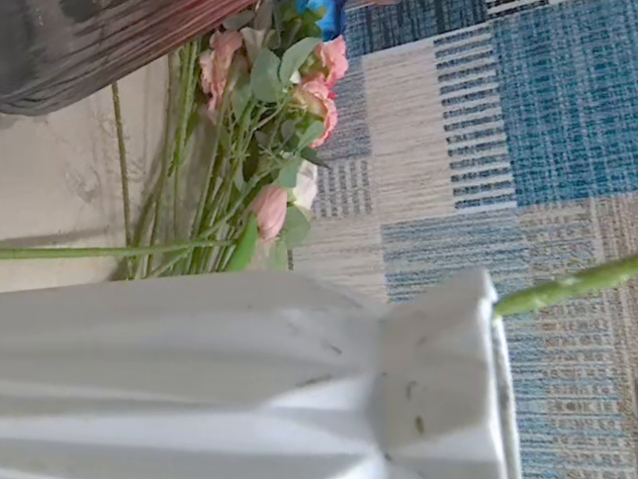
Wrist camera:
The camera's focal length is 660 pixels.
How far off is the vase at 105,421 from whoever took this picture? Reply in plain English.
Seen from the camera, the vase at 105,421 lies at a depth of 0.176 m.
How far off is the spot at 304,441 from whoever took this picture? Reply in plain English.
Seen from the camera, the spot at 304,441 lies at a depth of 0.168 m.
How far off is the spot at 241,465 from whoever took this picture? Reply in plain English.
Seen from the camera, the spot at 241,465 lies at a depth of 0.170 m.
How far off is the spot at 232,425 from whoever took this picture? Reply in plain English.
Seen from the camera, the spot at 232,425 lies at a depth of 0.169 m.
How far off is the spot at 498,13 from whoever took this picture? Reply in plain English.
Seen from the camera, the spot at 498,13 lies at a depth of 0.898 m.
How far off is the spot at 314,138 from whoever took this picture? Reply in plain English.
Seen from the camera, the spot at 314,138 lies at a depth of 0.719 m.
